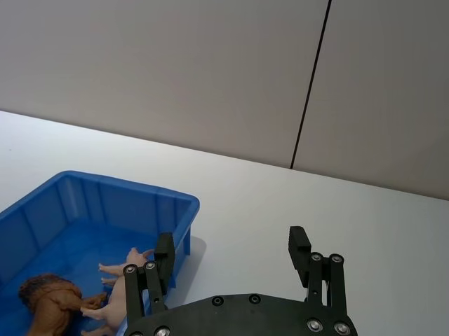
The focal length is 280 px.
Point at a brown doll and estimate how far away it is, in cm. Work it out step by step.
Position in the image: (52, 297)
Edge pixels: (25, 304), (100, 304)
Span in pixels = 100 − 25 = 75 px
True span ≈ 6.2 cm
Distance = focal length × true span ÷ span in pixels = 280 × 6.2 ÷ 75 = 23.1 cm
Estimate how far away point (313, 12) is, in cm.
40.1
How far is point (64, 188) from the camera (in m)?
0.334
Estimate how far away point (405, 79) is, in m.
0.406
